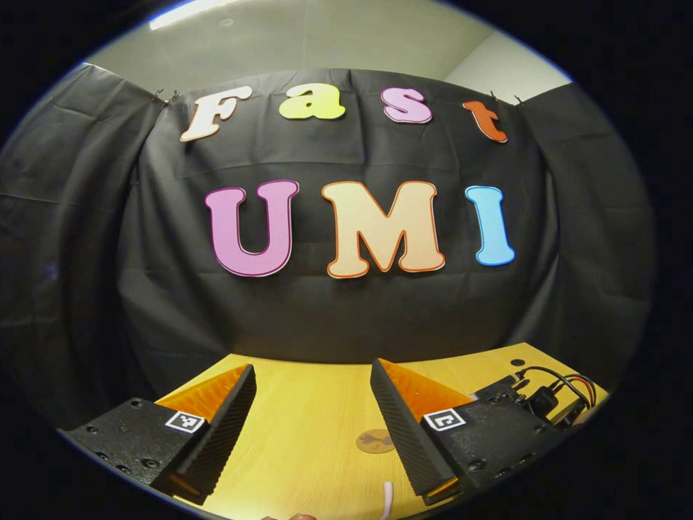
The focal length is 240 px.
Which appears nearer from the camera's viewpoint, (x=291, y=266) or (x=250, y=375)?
(x=250, y=375)

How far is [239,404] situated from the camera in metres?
0.088

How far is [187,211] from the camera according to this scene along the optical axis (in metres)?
0.469

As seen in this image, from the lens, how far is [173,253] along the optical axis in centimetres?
47.8

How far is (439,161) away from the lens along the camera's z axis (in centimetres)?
50.5

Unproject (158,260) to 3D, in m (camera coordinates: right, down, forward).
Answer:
(-0.502, -0.002, 0.471)

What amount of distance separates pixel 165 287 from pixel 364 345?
576 mm

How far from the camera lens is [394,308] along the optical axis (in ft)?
1.842

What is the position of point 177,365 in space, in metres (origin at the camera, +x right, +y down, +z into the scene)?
(-0.522, 0.382, 0.512)

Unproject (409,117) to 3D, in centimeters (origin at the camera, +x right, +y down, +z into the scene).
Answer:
(18.2, -42.1, 48.4)

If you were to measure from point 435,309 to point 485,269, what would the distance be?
19.4cm

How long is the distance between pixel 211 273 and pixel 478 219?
711 mm

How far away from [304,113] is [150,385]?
3.639 feet

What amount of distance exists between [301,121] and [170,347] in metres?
0.811

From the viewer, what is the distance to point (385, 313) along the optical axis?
56.2 cm

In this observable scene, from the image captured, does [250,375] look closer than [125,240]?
Yes

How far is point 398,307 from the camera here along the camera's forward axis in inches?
22.13

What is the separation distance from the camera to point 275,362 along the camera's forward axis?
0.576 meters

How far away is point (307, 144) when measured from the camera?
1.520 ft

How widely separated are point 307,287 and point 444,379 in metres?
0.474
